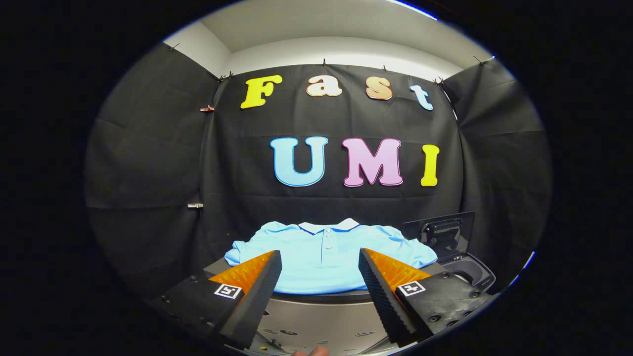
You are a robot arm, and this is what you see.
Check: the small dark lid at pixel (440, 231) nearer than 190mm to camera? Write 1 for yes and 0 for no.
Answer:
0
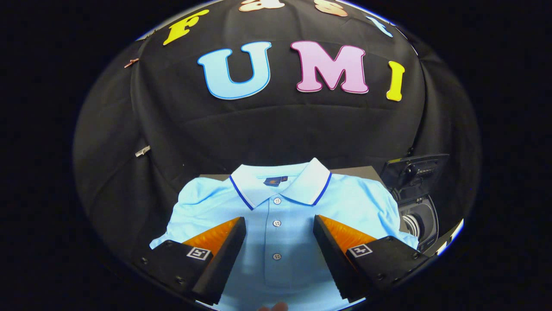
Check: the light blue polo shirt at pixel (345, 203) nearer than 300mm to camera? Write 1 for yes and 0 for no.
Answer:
1
